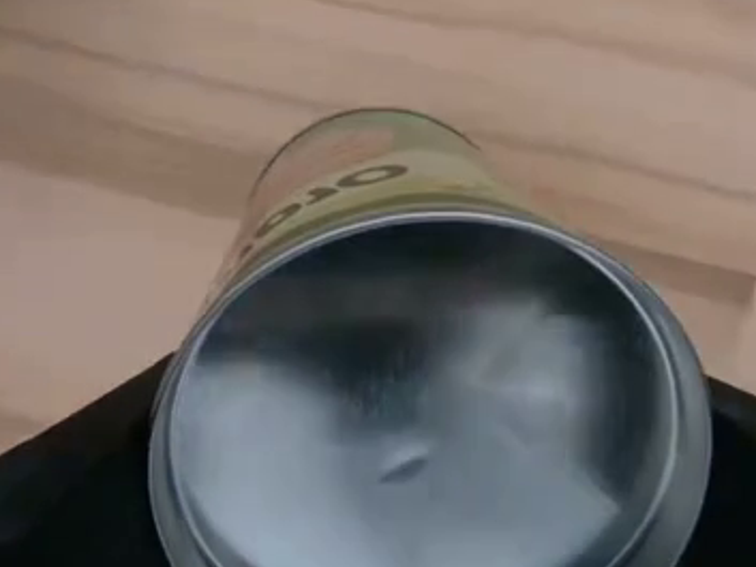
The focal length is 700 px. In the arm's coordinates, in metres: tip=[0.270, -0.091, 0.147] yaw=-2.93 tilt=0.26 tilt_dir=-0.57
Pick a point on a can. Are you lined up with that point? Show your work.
Can: at (433, 437)
Going straight down, the gripper lands at: (421, 378)
Error right in the image ≈ 0.004 m
Error up in the image ≈ 0.001 m
Image right, in the arm's axes = (cos(yaw), sin(yaw)) = (cos(-2.93), sin(-2.93)) = (-0.978, -0.210)
Image up, in the arm's axes = (-sin(yaw), cos(yaw)) = (0.210, -0.978)
Move = error right × image right + error up × image up = 0.004 × (-0.978, -0.210) + 0.001 × (0.210, -0.978) = (-0.004, -0.002) m
Goal = tip + move = (0.270, -0.091) + (-0.004, -0.002) = (0.266, -0.093) m
Length of the move = √((-0.004)² + (-0.002)²) = 0.004 m
Lined up (within 0.02 m)? 0.004 < 0.02, so yes
